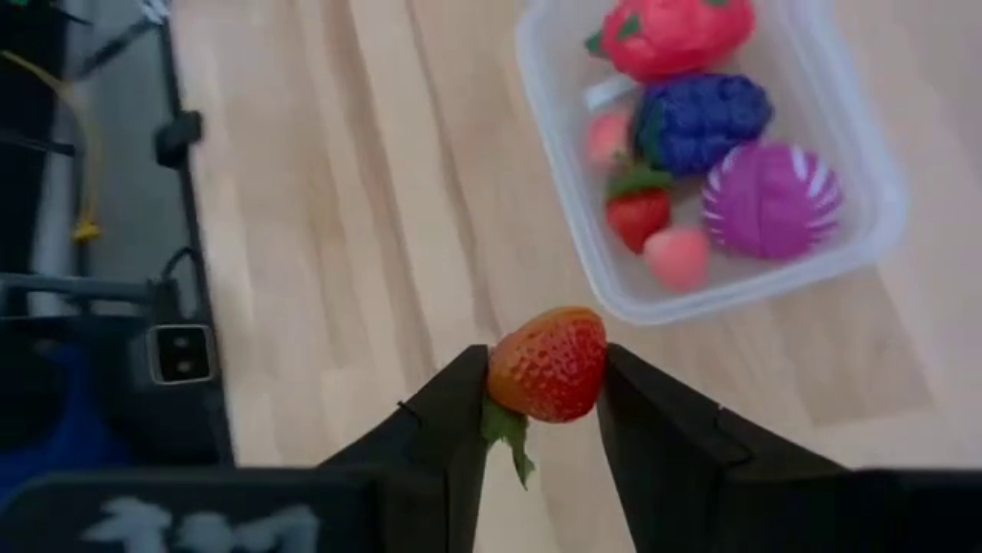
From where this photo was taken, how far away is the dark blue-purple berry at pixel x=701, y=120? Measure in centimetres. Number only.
21.5
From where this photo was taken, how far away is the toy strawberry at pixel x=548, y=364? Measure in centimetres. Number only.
9.3
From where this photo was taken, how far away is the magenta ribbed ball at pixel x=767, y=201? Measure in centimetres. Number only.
20.4
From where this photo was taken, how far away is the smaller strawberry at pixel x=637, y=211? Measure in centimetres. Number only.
23.7
